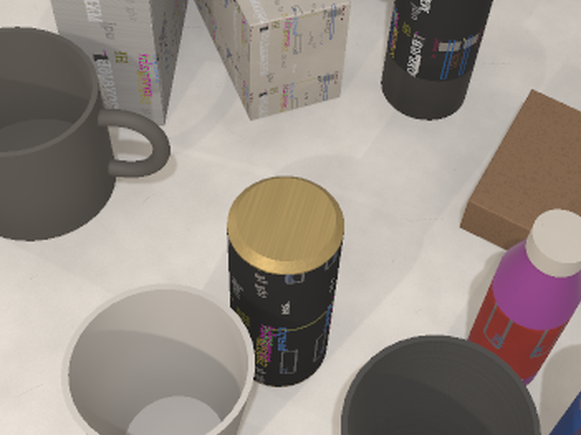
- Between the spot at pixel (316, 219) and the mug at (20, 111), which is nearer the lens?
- the spot at pixel (316, 219)
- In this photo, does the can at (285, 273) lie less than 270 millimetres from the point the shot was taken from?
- no
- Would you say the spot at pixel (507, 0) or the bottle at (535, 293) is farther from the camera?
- the spot at pixel (507, 0)
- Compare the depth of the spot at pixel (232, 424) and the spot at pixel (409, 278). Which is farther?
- the spot at pixel (409, 278)
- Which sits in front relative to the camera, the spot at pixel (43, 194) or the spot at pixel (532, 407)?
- the spot at pixel (532, 407)
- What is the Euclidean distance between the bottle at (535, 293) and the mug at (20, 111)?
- 343 millimetres
